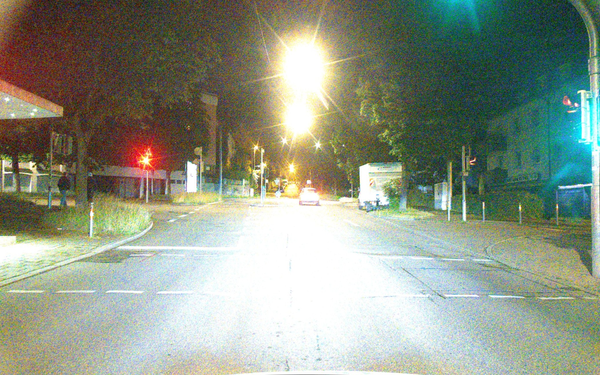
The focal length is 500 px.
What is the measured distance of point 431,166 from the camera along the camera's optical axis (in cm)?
5439

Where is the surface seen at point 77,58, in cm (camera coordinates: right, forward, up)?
(-679, 1503, 356)

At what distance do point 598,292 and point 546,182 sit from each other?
31693mm

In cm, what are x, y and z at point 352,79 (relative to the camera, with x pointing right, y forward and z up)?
(403, 4284, 847)

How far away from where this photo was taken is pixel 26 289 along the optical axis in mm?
7457

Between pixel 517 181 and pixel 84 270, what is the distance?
39025 mm

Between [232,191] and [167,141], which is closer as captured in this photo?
[167,141]

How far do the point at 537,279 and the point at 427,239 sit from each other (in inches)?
273

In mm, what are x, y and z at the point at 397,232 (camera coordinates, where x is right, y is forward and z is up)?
(3307, 18114, -1638)

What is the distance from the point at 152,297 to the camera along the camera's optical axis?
704 cm

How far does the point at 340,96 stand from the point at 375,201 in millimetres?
13324

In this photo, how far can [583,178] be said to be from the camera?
104 ft

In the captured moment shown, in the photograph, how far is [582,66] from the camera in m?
34.0

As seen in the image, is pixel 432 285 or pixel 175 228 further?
pixel 175 228

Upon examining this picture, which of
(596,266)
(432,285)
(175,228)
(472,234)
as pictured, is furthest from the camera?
(175,228)

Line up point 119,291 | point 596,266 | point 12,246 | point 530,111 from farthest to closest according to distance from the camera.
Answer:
point 530,111
point 12,246
point 596,266
point 119,291

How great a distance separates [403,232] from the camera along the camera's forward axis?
18134mm

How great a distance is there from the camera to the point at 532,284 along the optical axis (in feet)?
27.5

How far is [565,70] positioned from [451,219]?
19.1m

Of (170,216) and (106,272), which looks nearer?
(106,272)

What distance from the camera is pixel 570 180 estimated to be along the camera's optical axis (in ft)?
109

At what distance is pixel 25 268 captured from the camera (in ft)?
29.2

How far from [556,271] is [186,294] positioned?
6.90 meters
